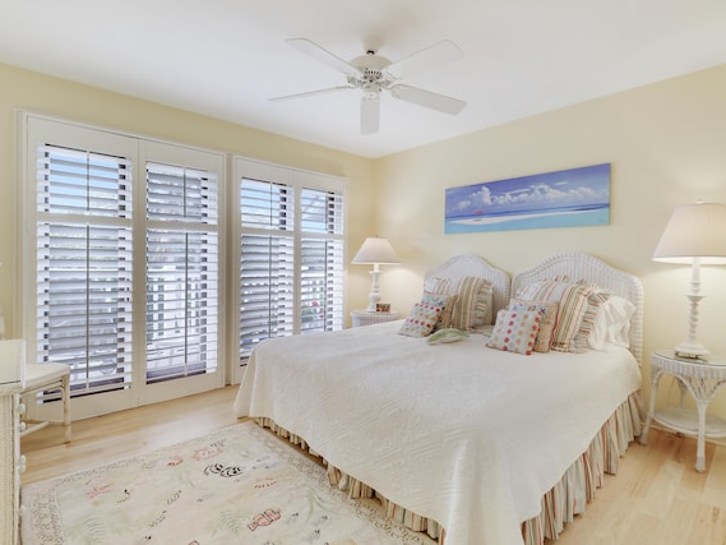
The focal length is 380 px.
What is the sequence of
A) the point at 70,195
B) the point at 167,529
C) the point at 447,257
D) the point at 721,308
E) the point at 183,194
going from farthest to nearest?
the point at 447,257 → the point at 183,194 → the point at 70,195 → the point at 721,308 → the point at 167,529

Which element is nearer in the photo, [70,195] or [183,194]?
[70,195]

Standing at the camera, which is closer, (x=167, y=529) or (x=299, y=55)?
(x=167, y=529)

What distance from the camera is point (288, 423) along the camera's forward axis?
94.9 inches

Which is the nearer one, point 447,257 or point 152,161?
point 152,161

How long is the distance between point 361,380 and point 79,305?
2312mm

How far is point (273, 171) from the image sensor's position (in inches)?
156

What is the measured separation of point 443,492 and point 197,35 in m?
2.76

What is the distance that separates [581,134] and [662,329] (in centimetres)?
165

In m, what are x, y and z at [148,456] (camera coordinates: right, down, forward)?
(-1.33, 1.14, 2.43)

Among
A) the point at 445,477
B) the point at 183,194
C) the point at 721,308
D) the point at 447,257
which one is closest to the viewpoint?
the point at 445,477

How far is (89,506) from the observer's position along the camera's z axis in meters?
1.95

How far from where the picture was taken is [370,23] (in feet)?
7.03

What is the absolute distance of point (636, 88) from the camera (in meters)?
2.77

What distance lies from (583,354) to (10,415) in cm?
286

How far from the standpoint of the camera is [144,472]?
224 cm

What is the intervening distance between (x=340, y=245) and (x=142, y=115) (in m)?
2.27

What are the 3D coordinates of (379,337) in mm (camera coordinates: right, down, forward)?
(132, 501, 2927)

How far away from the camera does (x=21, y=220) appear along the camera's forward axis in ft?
9.05

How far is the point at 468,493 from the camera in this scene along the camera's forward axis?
4.44 ft

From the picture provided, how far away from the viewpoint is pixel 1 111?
273 centimetres

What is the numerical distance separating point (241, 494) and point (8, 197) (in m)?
2.58

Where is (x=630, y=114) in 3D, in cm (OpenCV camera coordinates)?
(204, -120, 280)
